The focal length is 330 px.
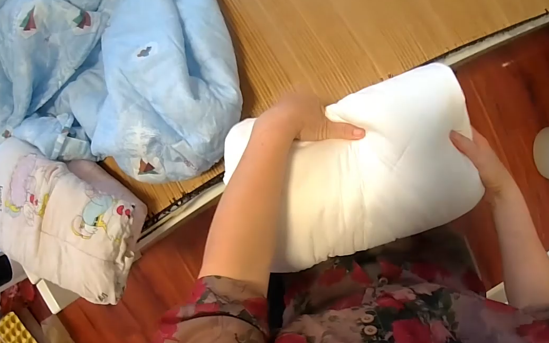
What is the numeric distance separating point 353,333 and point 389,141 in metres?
0.23

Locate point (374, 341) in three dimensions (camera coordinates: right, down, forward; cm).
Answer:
(9.0, 15.3, 25.5)

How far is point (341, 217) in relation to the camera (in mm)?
396

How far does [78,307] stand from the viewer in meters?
1.22

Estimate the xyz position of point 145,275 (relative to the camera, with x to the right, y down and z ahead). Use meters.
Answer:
(-0.521, 0.393, 1.169)

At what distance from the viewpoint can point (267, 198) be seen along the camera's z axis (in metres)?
0.34

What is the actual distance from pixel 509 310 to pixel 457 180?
19.4 cm

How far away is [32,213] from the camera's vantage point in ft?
1.64

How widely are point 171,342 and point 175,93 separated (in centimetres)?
35.2

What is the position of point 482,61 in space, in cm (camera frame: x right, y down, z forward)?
(70.0, -41.5, 91.8)

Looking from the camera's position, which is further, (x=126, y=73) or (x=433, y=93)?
(x=126, y=73)

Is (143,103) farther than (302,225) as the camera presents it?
Yes

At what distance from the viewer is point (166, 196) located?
654 millimetres

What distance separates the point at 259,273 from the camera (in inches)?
12.22

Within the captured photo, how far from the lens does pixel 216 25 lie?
54.0 centimetres

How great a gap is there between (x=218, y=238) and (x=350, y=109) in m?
0.24

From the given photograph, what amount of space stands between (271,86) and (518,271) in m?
0.52

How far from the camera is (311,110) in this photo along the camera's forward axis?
0.41 meters

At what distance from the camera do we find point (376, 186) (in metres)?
0.39

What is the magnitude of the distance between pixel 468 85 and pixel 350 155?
802mm
